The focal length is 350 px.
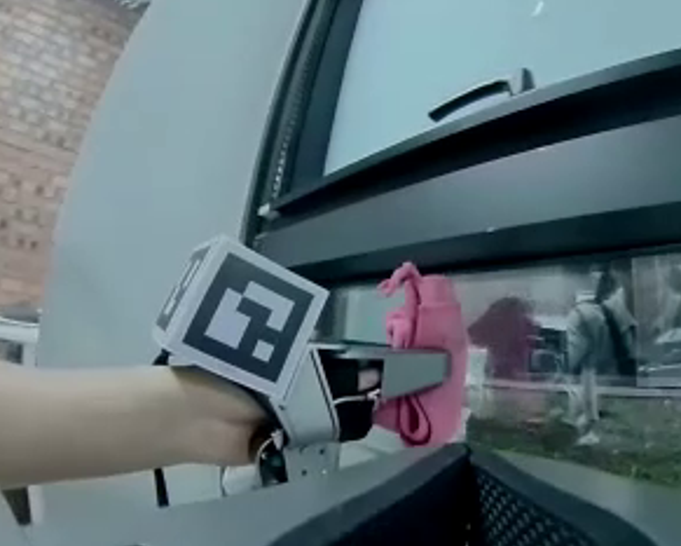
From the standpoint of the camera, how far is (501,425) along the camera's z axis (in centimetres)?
32.4

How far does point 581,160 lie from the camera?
181 mm

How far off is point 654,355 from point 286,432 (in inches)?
11.10

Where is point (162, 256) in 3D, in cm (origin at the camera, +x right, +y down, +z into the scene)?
(-25.7, -2.3, 52.4)

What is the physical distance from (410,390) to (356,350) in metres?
0.052

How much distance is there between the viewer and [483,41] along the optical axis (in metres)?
0.368

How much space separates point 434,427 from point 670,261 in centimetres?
23.3

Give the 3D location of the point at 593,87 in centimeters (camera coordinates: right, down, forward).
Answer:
(15.1, -12.2, 16.8)

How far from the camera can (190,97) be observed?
0.551 m

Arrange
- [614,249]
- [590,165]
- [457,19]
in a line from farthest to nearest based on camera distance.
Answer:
[457,19]
[614,249]
[590,165]

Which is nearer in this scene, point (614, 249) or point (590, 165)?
point (590, 165)

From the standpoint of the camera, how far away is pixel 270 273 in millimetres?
196

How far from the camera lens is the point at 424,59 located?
1.483ft

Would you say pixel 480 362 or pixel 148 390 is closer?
pixel 148 390

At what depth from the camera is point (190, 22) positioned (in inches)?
21.37

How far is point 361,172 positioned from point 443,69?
0.667 feet

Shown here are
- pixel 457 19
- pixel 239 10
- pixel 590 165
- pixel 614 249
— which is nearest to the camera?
pixel 590 165

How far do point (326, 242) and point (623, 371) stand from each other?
332mm

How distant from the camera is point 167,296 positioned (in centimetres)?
52.3

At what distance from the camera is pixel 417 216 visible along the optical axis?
29.6 centimetres

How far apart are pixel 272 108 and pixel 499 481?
65.9 cm

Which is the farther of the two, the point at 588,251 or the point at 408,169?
the point at 408,169

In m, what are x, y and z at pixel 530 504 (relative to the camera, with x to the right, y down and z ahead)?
(0.038, 0.053, 0.062)
